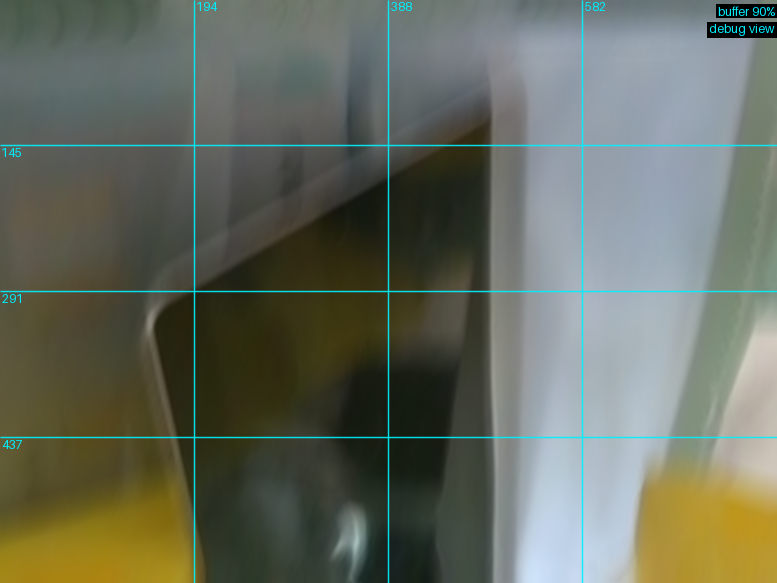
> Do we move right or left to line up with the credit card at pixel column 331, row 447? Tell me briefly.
Left, I think.
